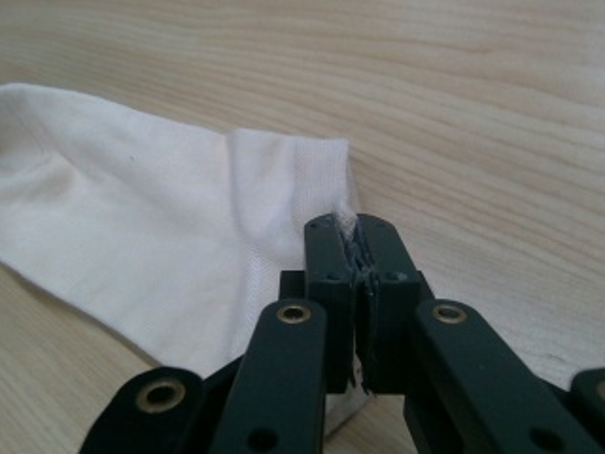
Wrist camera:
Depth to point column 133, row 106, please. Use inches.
8.5 in
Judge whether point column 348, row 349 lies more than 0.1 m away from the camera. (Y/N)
N
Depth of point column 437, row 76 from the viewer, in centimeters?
17.1 cm
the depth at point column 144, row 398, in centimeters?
5.7 cm
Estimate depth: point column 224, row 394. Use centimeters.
6.3 cm
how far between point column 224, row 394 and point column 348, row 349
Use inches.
1.0 in
